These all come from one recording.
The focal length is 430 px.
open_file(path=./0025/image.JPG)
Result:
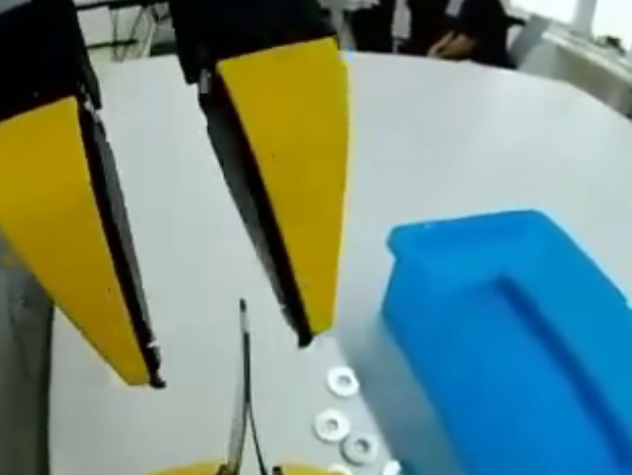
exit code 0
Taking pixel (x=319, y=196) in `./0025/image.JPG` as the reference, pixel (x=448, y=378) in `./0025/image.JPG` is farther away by 12 cm.
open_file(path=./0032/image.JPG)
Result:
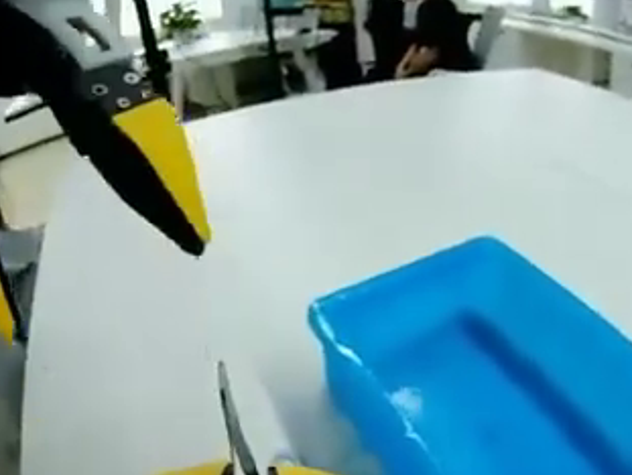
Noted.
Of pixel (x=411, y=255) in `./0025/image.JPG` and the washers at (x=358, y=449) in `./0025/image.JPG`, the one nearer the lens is the washers at (x=358, y=449) in `./0025/image.JPG`.
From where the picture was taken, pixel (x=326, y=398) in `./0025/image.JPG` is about 19 cm away.
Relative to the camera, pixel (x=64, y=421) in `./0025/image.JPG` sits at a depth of 15 cm.
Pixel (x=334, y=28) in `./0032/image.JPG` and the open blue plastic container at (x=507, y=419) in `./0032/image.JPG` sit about 246 cm from each other.
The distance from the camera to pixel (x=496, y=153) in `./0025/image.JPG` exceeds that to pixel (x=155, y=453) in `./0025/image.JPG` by 30 cm.
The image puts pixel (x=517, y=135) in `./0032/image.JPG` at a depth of 54 cm.
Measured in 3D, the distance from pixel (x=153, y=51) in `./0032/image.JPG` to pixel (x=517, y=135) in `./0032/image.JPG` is 74 cm.
